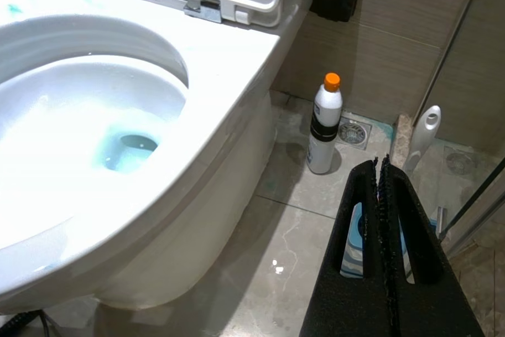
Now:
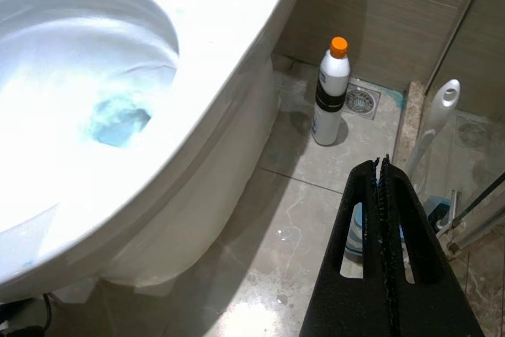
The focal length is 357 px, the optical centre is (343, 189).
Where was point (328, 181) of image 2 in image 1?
[322, 207]
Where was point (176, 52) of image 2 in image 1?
[185, 85]
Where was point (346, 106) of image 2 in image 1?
[339, 137]
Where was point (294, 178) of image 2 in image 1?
[290, 205]
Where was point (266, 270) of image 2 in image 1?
[262, 293]
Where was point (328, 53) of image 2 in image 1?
[322, 87]
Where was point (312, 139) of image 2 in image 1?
[307, 168]
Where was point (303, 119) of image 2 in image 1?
[299, 149]
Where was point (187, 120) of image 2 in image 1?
[196, 143]
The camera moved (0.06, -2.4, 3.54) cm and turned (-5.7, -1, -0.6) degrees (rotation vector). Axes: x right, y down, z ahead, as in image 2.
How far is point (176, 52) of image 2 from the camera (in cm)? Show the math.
Match in image 1: (185, 85)
Lens distortion: small
With the camera's turn undone = (185, 85) rotated by (5.7, 1, 0.6) degrees = (188, 44)
Shift in x = 188 - 176 = 12 px
Pixels from centre = 188 - 343 = -155 px
Depth = (focal length * move right - pixels from centre * move ahead) / shift = (357 * 0.06 - (-155) * 3.54) / 12 = (21.42 - (-548.7)) / 12 = 570.12 / 12 = 47.5 cm
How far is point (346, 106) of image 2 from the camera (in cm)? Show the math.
Match in image 1: (339, 137)
Lens distortion: small
With the camera's turn undone = (339, 137) rotated by (5.7, 1, 0.6) degrees = (346, 100)
Shift in y = 100 - 106 = -6 px, too small to triangulate
Depth ~ 94.3 cm
